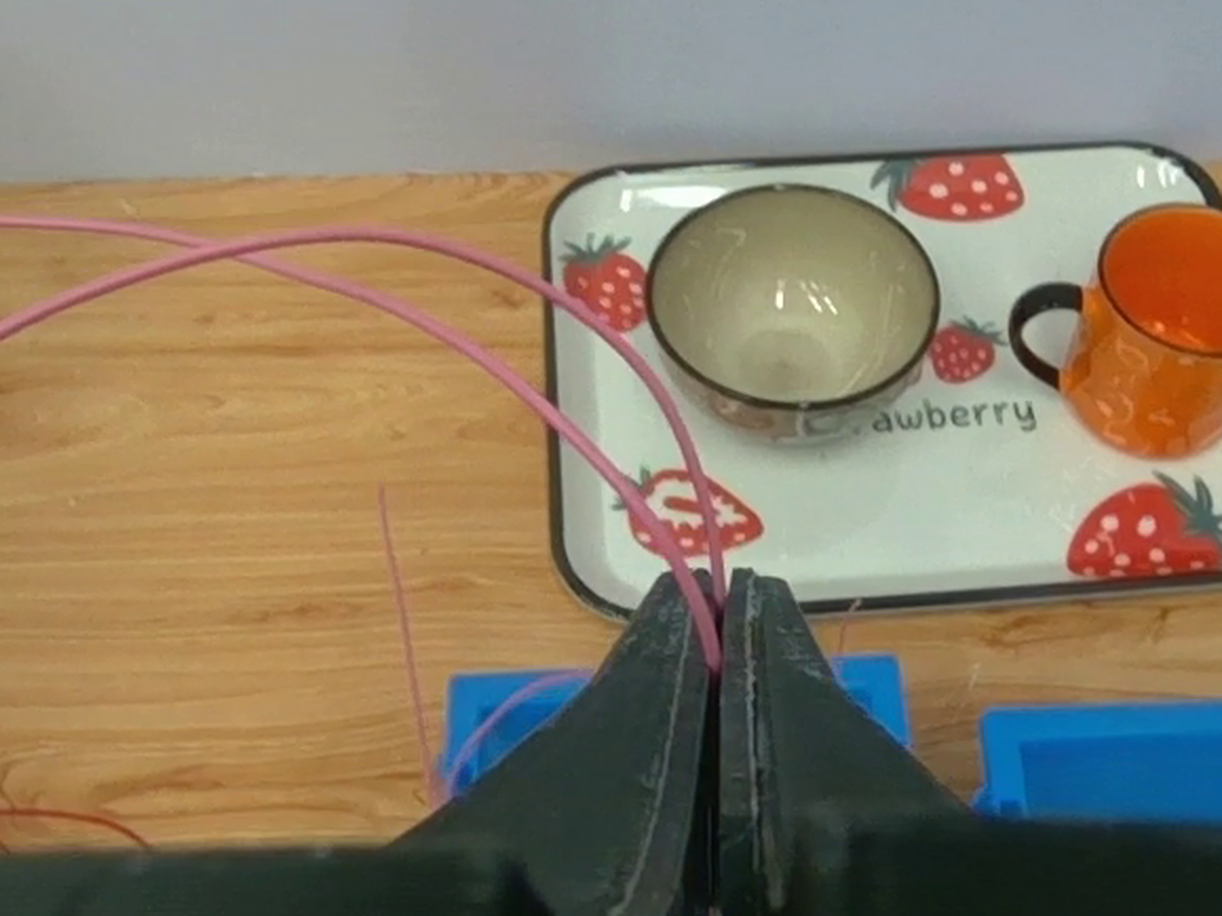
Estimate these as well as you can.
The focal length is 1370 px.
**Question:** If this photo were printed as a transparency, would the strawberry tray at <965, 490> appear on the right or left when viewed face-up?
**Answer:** Right

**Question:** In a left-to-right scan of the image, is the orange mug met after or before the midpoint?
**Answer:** After

